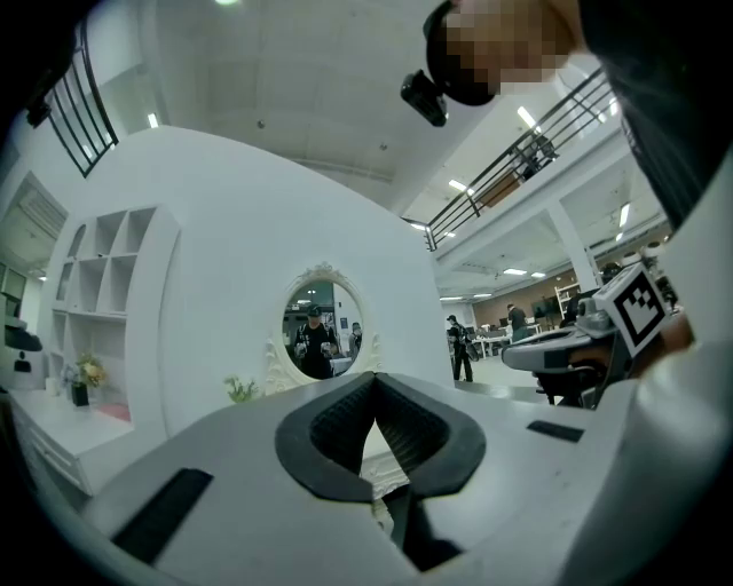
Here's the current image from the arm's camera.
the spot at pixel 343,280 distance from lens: 40.4 inches
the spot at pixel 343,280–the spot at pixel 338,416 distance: 38.3 inches
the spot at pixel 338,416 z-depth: 2.8 inches
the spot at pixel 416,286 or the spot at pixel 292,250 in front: the spot at pixel 292,250
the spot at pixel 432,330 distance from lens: 48.2 inches
